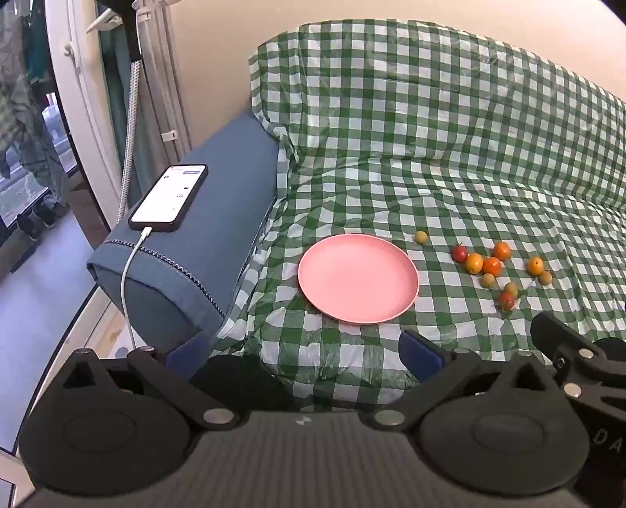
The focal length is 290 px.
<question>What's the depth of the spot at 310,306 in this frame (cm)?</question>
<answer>Approximately 43.6cm</answer>
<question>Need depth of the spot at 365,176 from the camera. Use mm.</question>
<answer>Approximately 730mm</answer>
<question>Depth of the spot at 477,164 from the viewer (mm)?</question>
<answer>Approximately 738mm</answer>
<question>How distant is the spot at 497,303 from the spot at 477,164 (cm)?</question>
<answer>Approximately 51.6cm</answer>
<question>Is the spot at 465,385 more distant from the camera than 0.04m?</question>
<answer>Yes</answer>
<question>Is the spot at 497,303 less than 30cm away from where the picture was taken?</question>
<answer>No</answer>
